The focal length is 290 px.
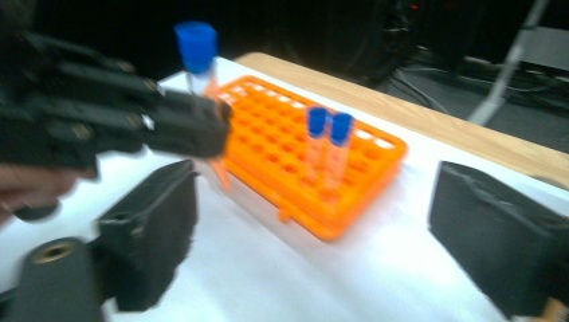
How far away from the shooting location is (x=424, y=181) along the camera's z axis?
307mm

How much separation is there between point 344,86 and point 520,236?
473mm

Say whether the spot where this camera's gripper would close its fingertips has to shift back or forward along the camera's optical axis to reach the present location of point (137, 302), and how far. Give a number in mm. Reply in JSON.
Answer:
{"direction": "back", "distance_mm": 42}

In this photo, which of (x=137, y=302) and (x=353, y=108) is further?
(x=353, y=108)

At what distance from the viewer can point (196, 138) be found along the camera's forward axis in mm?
150

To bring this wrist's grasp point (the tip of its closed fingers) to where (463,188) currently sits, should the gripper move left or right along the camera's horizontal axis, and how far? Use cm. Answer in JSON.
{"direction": "right", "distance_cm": 3.8}

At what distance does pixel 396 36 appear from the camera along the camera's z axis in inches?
65.41

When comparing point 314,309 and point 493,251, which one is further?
point 314,309

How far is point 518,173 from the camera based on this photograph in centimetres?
30.8

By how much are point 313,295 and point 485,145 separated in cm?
30.5

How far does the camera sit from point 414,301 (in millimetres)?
219

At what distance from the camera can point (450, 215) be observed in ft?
0.267

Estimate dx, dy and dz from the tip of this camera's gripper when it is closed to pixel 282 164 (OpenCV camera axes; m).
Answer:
(-0.010, -0.003, 0.156)

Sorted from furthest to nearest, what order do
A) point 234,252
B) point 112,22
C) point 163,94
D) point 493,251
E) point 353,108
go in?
point 112,22, point 353,108, point 234,252, point 163,94, point 493,251

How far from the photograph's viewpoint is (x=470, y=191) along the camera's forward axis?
0.074m

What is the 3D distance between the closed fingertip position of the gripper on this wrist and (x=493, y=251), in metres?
0.062

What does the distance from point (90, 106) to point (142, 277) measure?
10.3cm

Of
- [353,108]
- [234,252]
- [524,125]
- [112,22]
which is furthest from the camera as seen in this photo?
[524,125]

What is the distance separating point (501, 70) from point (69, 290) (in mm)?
2253

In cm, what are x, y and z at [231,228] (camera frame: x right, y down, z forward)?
(-5.0, 6.5, 27.8)

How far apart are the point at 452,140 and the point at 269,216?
0.271 m

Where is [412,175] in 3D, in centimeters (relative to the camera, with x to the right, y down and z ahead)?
(14.0, 1.6, 31.5)

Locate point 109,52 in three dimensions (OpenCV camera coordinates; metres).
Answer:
(-0.586, -0.361, 0.972)

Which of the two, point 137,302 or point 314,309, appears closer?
point 137,302

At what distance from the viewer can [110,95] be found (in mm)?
160

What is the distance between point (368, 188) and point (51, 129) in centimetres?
21.4

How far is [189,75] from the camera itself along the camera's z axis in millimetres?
136
